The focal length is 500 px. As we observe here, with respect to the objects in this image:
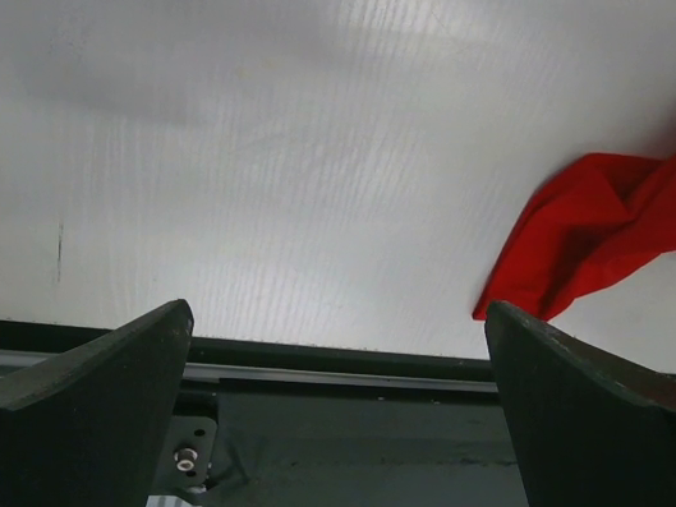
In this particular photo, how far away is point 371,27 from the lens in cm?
19.4

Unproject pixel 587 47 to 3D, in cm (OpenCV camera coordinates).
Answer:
(10.8, -8.9, 21.4)

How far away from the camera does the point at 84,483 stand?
0.090 meters

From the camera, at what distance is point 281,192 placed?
226 mm

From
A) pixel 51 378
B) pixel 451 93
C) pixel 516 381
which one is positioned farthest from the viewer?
pixel 451 93

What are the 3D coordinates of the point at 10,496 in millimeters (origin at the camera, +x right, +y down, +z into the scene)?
(-46, 34, 70)

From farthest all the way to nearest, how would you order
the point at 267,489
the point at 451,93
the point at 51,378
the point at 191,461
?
the point at 267,489
the point at 191,461
the point at 451,93
the point at 51,378

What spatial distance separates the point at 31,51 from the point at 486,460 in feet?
1.230

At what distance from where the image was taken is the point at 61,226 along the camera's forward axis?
21.6 cm

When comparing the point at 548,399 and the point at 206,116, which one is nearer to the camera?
the point at 548,399

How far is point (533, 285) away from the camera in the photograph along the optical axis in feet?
0.924

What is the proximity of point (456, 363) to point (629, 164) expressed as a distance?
0.495 ft

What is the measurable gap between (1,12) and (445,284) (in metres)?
0.226

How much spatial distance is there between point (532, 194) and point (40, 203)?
0.746ft

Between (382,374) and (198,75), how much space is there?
0.664ft

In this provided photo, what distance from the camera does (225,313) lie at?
0.259m

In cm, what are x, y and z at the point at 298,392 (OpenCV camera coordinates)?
(-2.4, 8.4, 30.2)

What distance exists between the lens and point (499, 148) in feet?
0.768

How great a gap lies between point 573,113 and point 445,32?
0.077 m

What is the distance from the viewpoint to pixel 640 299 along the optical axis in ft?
1.026

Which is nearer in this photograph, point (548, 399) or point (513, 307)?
point (548, 399)

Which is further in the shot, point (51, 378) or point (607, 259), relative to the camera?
point (607, 259)

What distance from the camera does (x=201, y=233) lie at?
23.1cm
